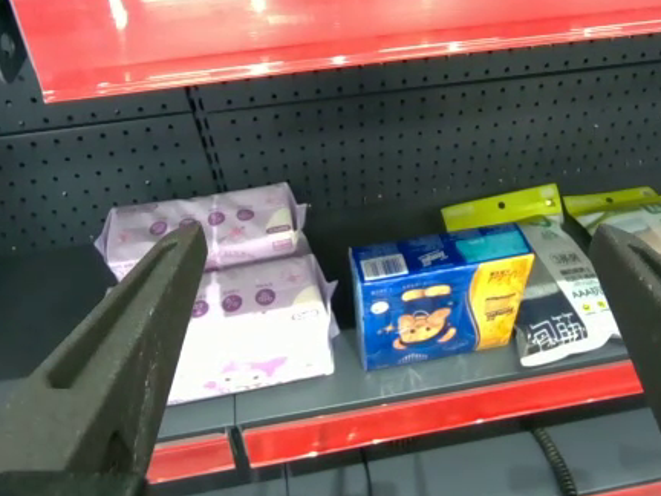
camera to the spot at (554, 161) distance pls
0.714 metres

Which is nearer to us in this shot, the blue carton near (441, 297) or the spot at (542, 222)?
the blue carton near (441, 297)

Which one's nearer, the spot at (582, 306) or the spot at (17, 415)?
the spot at (17, 415)

